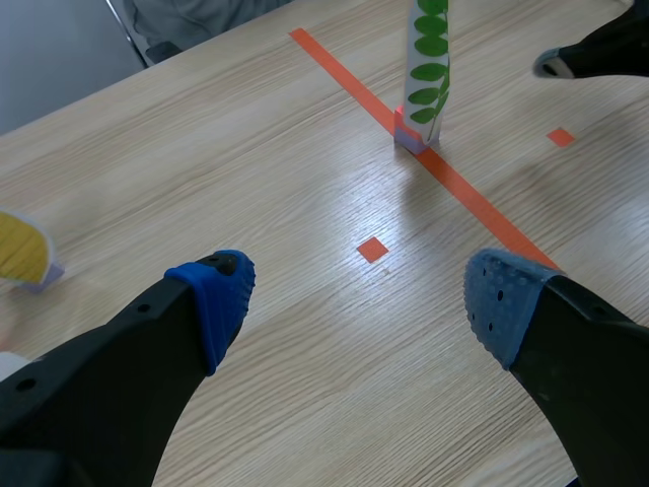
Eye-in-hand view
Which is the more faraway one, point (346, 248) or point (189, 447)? Point (346, 248)
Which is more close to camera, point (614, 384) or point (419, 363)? Point (614, 384)
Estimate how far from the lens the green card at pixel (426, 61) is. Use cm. 30.5 cm
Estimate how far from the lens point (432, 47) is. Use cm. 29.4 cm
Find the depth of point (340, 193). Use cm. 37.7 cm
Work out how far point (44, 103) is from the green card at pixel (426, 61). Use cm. 80.5 cm
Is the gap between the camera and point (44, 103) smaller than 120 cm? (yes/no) Yes
